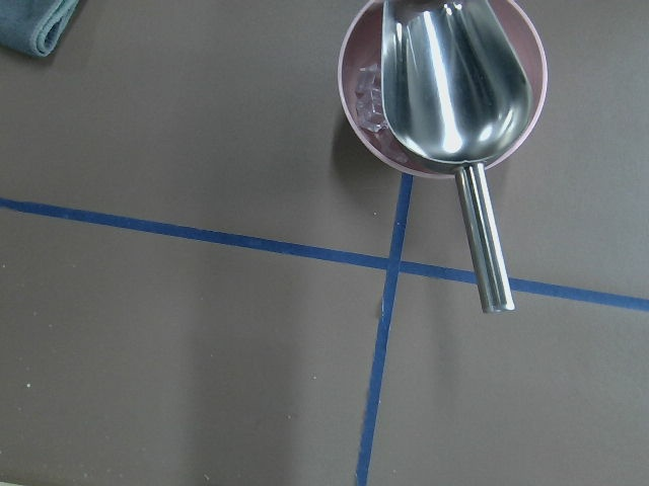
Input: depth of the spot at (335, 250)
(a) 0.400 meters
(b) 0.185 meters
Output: (a) 0.400 meters
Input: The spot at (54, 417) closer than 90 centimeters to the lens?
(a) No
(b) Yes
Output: (b) Yes
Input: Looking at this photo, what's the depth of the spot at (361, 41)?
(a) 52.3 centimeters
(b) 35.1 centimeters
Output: (b) 35.1 centimeters
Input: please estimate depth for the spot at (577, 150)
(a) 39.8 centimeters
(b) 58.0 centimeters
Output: (a) 39.8 centimeters
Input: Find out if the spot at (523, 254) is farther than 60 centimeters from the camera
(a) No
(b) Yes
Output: (a) No
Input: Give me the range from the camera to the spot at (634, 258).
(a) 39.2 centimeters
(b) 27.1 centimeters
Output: (a) 39.2 centimeters
